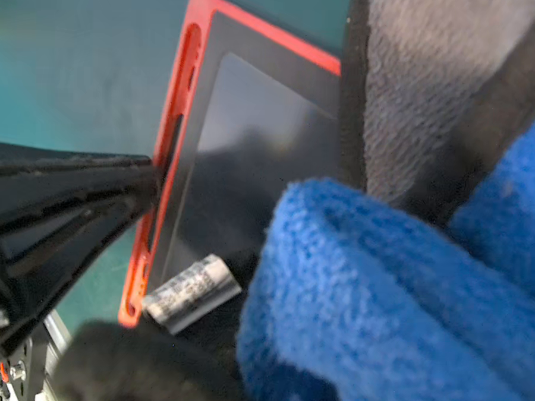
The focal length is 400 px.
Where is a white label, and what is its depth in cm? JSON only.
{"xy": [205, 286], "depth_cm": 11.9}
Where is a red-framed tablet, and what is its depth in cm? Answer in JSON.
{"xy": [249, 130], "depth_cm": 12.8}
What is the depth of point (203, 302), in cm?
11.8
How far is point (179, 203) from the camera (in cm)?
15.6
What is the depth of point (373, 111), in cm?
9.1
